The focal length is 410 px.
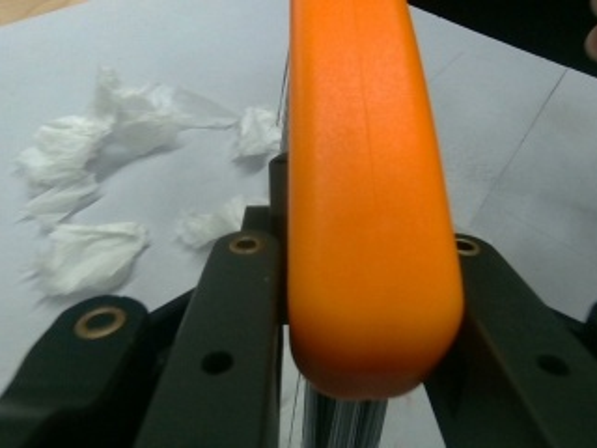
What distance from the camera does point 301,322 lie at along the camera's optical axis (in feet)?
0.217

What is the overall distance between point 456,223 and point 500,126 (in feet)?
0.434

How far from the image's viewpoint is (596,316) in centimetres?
6.5

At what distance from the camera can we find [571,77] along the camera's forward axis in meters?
0.406

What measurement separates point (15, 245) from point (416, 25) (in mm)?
427

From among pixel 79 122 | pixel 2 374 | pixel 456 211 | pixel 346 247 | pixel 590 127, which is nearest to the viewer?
pixel 346 247

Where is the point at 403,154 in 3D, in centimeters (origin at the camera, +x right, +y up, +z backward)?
(1.9, 1.3, -7.4)

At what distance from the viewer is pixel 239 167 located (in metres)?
0.257

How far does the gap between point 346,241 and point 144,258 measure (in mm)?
167

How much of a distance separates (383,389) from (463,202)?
221mm

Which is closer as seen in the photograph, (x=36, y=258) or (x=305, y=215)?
(x=305, y=215)

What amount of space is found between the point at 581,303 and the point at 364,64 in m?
0.216

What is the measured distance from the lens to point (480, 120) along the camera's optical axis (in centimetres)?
33.1

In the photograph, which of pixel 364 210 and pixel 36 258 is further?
pixel 36 258

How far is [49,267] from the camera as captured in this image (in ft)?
0.641

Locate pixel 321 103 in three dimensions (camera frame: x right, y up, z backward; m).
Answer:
(0.005, 0.023, -0.079)

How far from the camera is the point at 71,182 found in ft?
0.746

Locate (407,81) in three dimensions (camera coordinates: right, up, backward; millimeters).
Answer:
(22, 29, -81)

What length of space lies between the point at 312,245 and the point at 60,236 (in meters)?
0.187

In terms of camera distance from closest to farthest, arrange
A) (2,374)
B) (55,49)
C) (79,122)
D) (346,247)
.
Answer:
(346,247) < (2,374) < (79,122) < (55,49)

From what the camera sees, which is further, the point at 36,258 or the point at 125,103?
the point at 125,103

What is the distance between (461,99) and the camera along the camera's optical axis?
34.9 centimetres

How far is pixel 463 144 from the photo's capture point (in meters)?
0.306
